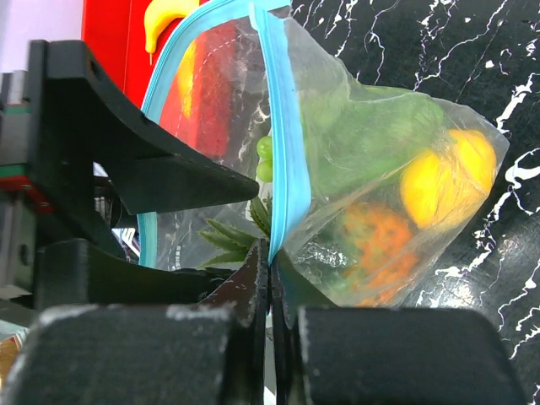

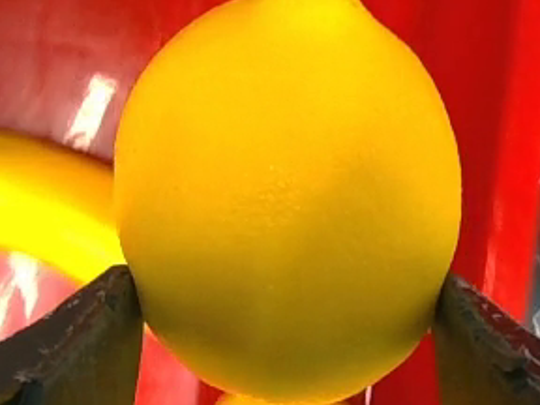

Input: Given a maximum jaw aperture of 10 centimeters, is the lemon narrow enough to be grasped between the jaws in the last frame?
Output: yes
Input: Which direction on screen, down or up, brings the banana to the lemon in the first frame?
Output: down
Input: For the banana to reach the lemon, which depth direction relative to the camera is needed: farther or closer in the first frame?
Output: closer
